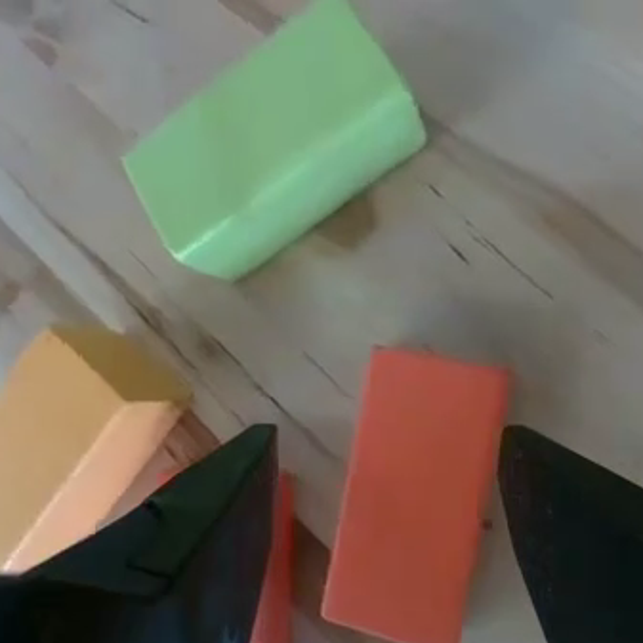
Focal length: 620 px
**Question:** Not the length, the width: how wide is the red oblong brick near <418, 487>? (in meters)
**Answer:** 0.028

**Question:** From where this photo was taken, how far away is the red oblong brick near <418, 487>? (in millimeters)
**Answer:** 125

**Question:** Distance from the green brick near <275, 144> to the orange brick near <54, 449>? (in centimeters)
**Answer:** 8.3

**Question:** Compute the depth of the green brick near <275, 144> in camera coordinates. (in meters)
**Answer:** 0.126

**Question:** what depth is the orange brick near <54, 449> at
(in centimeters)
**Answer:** 13.9

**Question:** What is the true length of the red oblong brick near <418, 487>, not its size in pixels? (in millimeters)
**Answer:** 58

